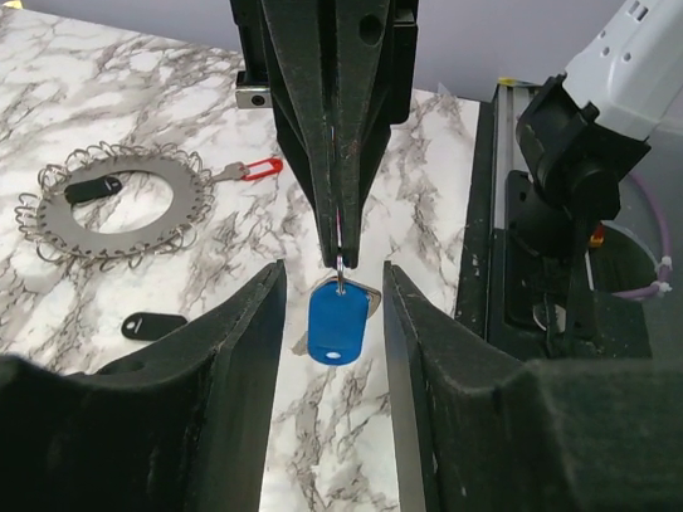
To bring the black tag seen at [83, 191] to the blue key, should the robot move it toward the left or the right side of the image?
right
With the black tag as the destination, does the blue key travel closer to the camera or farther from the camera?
farther
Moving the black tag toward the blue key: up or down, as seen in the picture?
down
